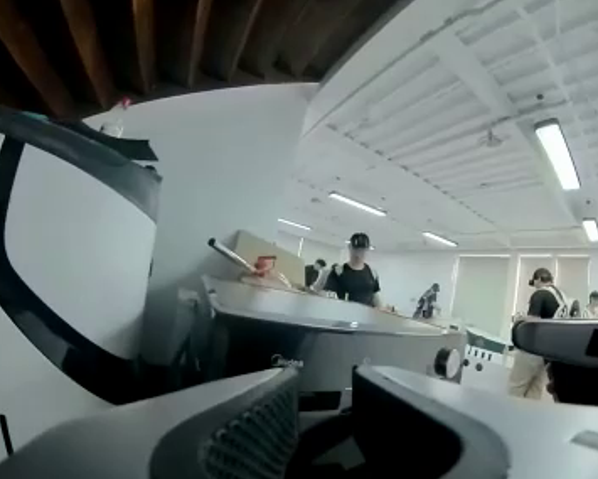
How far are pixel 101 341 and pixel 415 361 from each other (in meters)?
0.571

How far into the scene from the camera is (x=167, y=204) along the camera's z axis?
159.6 cm

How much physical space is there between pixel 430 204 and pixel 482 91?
311.2cm

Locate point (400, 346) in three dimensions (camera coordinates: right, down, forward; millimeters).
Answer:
(179, 194, 413)

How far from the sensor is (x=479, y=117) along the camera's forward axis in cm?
199.1

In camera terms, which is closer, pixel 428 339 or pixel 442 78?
pixel 428 339

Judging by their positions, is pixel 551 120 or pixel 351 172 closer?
pixel 551 120

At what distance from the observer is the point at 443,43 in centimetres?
125.1

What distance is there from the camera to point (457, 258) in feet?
18.106

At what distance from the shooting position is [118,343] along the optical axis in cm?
40.6

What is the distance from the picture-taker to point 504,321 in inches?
177.20

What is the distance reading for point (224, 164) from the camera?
176.0cm

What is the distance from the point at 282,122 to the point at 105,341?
1937 millimetres

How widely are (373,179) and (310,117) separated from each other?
6.201ft

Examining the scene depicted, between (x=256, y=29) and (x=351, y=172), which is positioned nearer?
(x=256, y=29)

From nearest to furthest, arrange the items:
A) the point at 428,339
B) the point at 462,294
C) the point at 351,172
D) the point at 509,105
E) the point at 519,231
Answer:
1. the point at 428,339
2. the point at 509,105
3. the point at 351,172
4. the point at 519,231
5. the point at 462,294

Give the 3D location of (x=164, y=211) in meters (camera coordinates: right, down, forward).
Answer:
(-0.875, -0.182, 1.587)

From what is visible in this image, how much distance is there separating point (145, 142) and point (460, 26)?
1666mm

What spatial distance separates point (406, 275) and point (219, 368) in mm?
6456

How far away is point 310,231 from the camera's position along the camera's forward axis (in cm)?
570.3

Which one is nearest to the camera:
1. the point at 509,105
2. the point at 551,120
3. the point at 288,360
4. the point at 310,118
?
the point at 288,360

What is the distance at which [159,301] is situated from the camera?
1575mm

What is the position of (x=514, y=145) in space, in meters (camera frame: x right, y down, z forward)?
(2.347, -1.074, 2.151)
